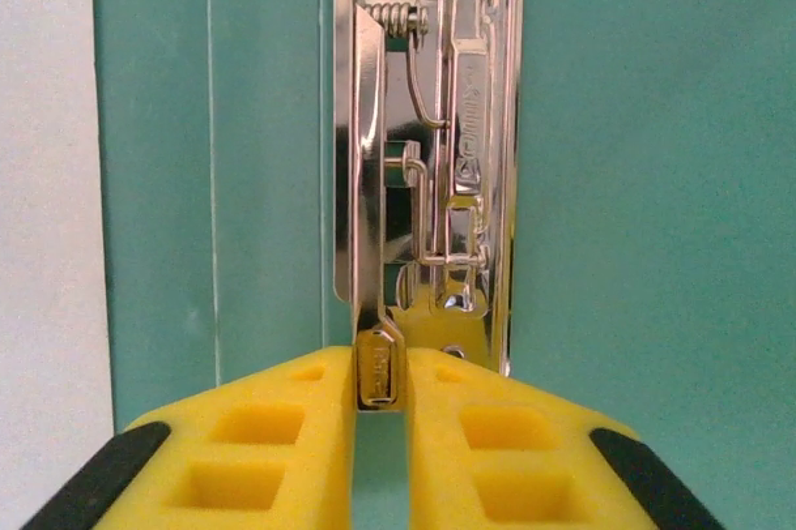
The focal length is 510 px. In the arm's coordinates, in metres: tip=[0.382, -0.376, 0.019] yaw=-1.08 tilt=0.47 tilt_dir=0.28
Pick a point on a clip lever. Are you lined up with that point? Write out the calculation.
Clip lever: at (381, 354)
Where the gripper would land: (381, 373)
Error right in the picture ≈ -0.001 m
Error up in the picture ≈ 0.005 m
Picture right, in the arm's axes = (cos(yaw), sin(yaw)) = (cos(-1.08), sin(-1.08)) = (0.471, -0.882)
Picture up, in the arm's axes = (-sin(yaw), cos(yaw)) = (0.882, 0.471)
Move = error right × picture right + error up × picture up = -0.001 × (0.471, -0.882) + 0.005 × (0.882, 0.471) = (0.004, 0.003) m
Goal = tip + move = (0.382, -0.376) + (0.004, 0.003) = (0.386, -0.373) m
Distance to move = √(0.004² + 0.003²) = 0.005 m
Lined up (within 0.02 m)? 0.005 < 0.02, so yes
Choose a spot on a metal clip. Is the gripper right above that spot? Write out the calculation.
Metal clip: at (463, 139)
Where the gripper would land: (381, 373)
Error right in the picture ≈ 0.014 m
Error up in the picture ≈ 0.043 m
Picture right, in the arm's axes = (cos(yaw), sin(yaw)) = (cos(-1.08), sin(-1.08)) = (0.471, -0.882)
Picture up, in the arm's axes = (-sin(yaw), cos(yaw)) = (0.882, 0.471)
Move = error right × picture right + error up × picture up = 0.014 × (0.471, -0.882) + 0.043 × (0.882, 0.471) = (0.045, 0.008) m
Goal = tip + move = (0.382, -0.376) + (0.045, 0.008) = (0.427, -0.368) m
Distance to move = √(0.045² + 0.008²) = 0.046 m
Lined up (within 0.02 m)? 0.046 ≥ 0.02, so no
